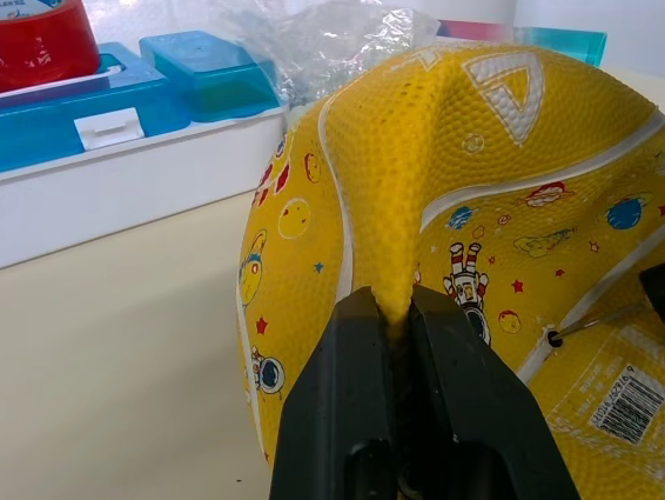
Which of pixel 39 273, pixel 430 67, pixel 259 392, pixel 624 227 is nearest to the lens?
pixel 430 67

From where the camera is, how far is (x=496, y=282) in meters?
0.149

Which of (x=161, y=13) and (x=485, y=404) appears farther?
(x=161, y=13)

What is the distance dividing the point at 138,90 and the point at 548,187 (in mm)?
273

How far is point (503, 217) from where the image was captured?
5.45 inches

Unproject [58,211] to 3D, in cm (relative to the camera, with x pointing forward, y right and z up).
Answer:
(30.7, -18.0, 2.5)

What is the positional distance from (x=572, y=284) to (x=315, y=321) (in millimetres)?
101

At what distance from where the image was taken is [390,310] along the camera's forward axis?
0.084 metres

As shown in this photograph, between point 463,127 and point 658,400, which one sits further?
point 658,400

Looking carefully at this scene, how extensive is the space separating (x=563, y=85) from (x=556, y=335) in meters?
0.082

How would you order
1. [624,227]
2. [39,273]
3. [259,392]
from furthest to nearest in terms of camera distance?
[39,273]
[624,227]
[259,392]

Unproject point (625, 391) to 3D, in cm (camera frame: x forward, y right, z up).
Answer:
(14.4, 9.3, -4.5)

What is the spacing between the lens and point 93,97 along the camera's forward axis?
29.4 cm

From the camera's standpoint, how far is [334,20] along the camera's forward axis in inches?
14.54

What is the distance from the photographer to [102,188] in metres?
0.316

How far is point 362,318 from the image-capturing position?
0.078m

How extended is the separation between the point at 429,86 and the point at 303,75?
10.47 inches

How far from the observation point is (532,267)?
155mm

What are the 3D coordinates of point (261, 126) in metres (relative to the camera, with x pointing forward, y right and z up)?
(0.358, -0.054, 0.094)

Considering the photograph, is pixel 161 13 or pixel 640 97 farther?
pixel 161 13

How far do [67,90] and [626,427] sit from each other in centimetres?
35.2

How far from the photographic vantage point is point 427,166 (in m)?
0.093

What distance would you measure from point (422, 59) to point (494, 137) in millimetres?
27
